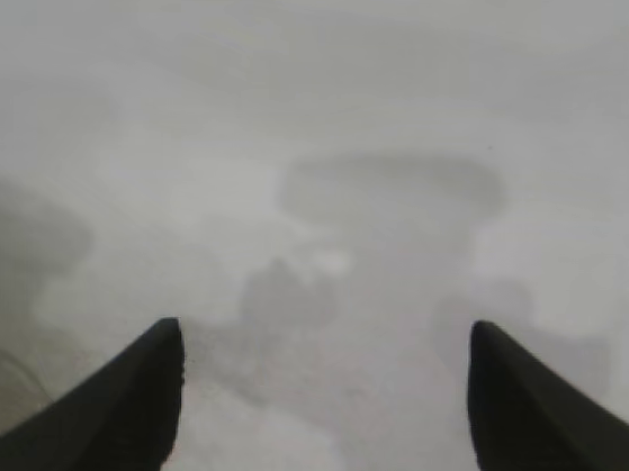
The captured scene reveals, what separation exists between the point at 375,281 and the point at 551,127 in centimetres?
9.6

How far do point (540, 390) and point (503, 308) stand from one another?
14.5 centimetres

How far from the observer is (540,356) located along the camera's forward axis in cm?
22.8

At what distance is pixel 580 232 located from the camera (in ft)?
0.750

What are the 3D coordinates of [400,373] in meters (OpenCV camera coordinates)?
(0.035, 0.056, 0.235)

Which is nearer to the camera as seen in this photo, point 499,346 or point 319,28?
point 499,346

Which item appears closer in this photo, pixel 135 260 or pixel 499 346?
pixel 499 346

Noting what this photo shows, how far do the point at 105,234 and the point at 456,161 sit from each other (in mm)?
155

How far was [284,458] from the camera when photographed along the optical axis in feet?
0.787

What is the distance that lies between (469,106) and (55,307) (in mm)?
198

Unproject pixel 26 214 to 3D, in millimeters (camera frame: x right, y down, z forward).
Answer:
(-128, -10, 262)

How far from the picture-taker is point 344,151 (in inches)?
9.61

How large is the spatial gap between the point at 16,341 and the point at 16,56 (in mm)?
129

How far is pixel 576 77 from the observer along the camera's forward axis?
0.232 meters

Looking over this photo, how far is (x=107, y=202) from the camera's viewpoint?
0.258 m

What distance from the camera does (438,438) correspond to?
0.761 feet

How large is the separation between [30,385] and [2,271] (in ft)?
0.169

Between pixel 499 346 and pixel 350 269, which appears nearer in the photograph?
pixel 499 346

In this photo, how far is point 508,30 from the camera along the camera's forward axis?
0.237 metres

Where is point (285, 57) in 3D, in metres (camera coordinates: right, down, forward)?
(-0.013, -0.078, 0.250)

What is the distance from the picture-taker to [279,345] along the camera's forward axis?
0.797ft
